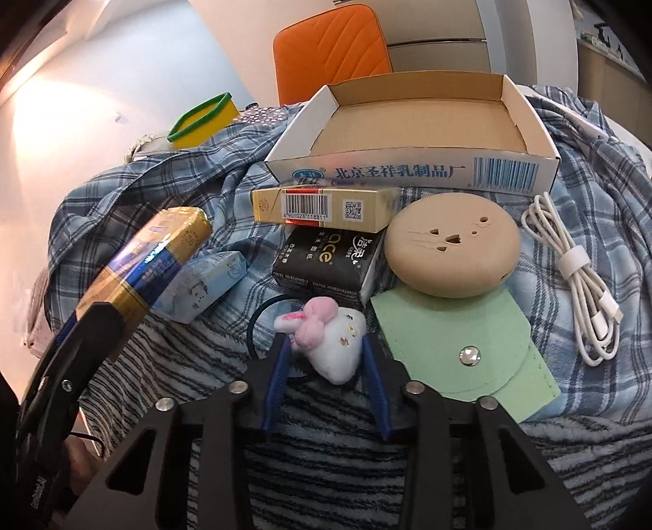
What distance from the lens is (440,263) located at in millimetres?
111

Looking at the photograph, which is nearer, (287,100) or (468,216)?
(468,216)

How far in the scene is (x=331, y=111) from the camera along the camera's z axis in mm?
285

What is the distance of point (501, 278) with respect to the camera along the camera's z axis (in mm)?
98

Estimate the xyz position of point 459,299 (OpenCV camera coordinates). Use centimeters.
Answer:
(6.6, 1.2, 11.1)

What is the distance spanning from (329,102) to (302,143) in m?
0.10

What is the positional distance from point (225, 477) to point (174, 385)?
9.4 cm

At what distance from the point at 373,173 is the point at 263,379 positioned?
16.2cm

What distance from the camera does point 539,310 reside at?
0.309 feet

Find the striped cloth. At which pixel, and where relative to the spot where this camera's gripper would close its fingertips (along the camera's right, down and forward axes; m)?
(366, 481), offset (0.016, 0.050, -0.052)

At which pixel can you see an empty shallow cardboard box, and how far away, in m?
(415, 122), 0.221 m

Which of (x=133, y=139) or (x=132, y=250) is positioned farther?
(x=133, y=139)

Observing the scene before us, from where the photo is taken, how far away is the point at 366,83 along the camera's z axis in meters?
0.25

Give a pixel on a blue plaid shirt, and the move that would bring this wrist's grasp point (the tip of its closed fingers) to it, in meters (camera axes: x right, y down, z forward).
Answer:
[163, 171], offset (-0.194, -0.159, 0.104)

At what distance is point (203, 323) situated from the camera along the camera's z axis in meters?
0.14

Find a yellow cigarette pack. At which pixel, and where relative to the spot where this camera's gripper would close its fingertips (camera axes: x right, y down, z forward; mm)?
(326, 204), offset (-1, -76, 7)

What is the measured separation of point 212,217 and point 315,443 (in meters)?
0.26

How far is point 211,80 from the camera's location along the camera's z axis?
215.0 cm

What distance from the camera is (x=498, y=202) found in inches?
5.67

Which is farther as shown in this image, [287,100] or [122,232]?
[287,100]

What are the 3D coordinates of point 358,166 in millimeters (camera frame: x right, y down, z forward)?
(25, -83, 178)
